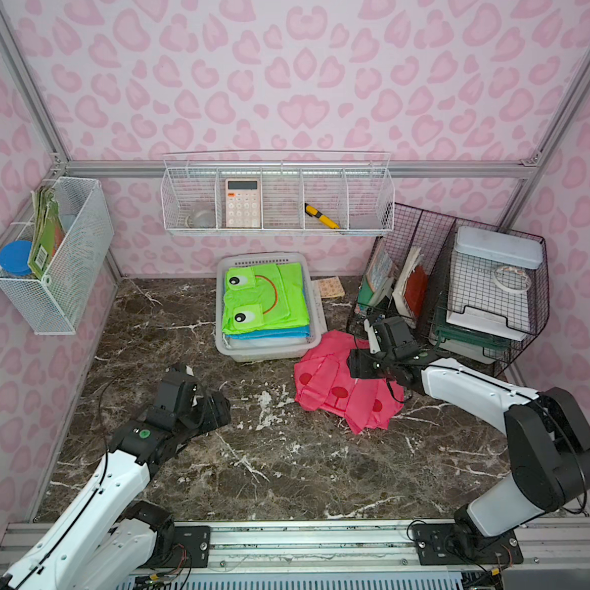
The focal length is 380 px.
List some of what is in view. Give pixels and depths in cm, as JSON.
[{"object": "green booklets in basket", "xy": [49, 228], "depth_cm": 74.3}, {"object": "tan patterned card", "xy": [329, 287], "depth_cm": 119.1}, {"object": "white plastic lidded box", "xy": [484, 290], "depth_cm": 90.7}, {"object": "black wire rack", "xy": [484, 288], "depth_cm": 91.4}, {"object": "white calculator", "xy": [242, 207], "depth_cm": 95.9}, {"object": "books in black rack", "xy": [410, 294], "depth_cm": 107.6}]
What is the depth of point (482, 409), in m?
0.545
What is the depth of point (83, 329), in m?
1.092
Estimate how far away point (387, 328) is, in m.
0.739
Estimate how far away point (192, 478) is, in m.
0.838
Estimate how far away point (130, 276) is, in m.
1.269
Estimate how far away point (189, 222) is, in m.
0.994
